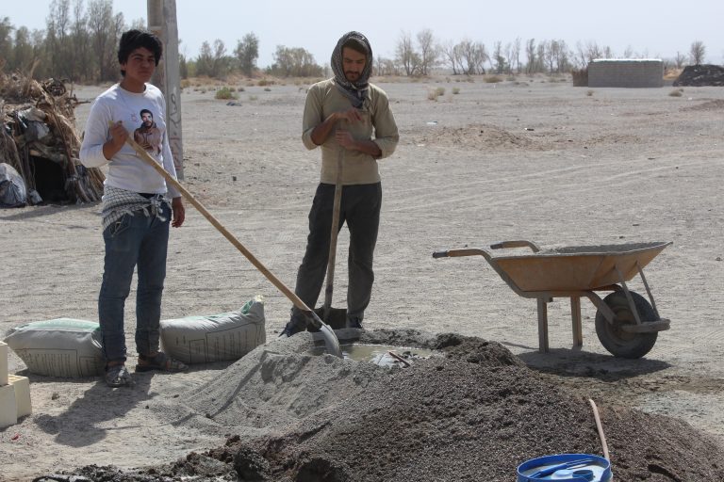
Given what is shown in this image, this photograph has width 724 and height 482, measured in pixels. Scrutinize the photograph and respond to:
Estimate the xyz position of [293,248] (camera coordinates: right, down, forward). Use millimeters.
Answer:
(-688, 71, 10727)

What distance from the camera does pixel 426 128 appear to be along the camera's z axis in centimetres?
2322

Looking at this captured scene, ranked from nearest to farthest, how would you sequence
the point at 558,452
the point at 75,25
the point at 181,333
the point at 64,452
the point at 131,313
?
the point at 558,452 < the point at 64,452 < the point at 181,333 < the point at 131,313 < the point at 75,25

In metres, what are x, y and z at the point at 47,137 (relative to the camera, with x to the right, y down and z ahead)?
(-4.21, -1.38, 14.29)

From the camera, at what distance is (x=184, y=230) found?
12.0 m

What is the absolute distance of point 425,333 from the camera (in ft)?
21.6

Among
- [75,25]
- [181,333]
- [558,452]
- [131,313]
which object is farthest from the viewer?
[75,25]

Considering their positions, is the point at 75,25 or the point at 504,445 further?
the point at 75,25

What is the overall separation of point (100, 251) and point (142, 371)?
14.9 ft

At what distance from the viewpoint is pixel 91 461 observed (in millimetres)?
4875

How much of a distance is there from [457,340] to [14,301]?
13.0 ft

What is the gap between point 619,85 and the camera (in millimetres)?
53188

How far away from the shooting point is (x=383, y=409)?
4.62m

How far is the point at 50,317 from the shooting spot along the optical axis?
306 inches

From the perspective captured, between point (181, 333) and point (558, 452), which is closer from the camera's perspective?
point (558, 452)

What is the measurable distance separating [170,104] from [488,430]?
11362 millimetres

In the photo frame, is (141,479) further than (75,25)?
No

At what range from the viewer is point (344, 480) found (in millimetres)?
4207

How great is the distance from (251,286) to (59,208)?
18.4 ft

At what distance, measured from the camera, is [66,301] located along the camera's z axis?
331 inches

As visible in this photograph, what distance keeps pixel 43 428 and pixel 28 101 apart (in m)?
10.2

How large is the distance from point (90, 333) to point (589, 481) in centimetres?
382

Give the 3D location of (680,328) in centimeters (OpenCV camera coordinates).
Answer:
(217, 60, 729)
